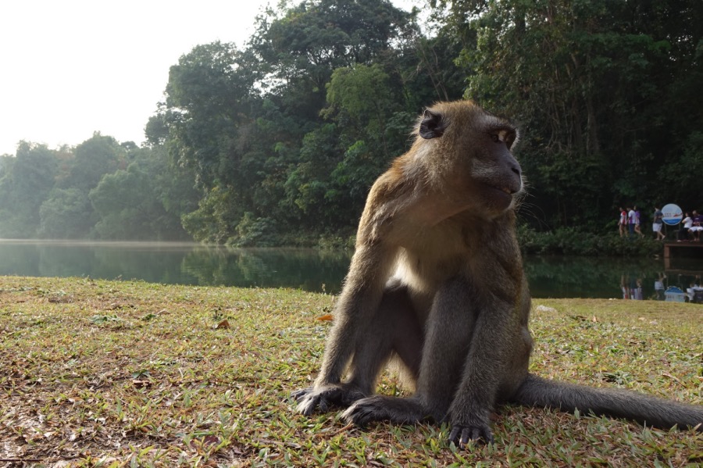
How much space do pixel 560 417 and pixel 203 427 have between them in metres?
2.01

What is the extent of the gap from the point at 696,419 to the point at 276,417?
2.30 m

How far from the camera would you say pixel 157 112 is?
52.1 m

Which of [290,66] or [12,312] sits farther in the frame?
[290,66]

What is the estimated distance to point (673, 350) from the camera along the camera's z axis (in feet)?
16.8

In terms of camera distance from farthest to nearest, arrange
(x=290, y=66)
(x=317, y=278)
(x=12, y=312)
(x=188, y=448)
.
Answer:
(x=290, y=66) > (x=317, y=278) > (x=12, y=312) > (x=188, y=448)

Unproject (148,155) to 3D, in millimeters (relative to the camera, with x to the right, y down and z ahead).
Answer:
(-25618, -9872, 67500)

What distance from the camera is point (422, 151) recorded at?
315cm

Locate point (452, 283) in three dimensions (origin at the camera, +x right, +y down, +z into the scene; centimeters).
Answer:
(56, 27, 293)

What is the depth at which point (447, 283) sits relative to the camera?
2.94 metres

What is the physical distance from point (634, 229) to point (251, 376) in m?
24.1

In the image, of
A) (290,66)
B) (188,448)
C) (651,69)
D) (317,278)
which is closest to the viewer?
(188,448)

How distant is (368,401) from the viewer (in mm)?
2945

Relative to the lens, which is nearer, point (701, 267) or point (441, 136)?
point (441, 136)

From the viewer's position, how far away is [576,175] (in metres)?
25.2

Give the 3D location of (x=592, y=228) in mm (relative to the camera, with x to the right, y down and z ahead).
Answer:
(11583, -263, 25672)

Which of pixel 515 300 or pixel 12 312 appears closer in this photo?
pixel 515 300

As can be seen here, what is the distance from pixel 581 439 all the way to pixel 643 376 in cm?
173

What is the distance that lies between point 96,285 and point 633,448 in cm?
849

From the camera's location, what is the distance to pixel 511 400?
328 cm

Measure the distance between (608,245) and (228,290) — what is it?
1909cm

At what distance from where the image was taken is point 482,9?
83.9 ft

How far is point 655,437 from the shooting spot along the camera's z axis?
2809 millimetres
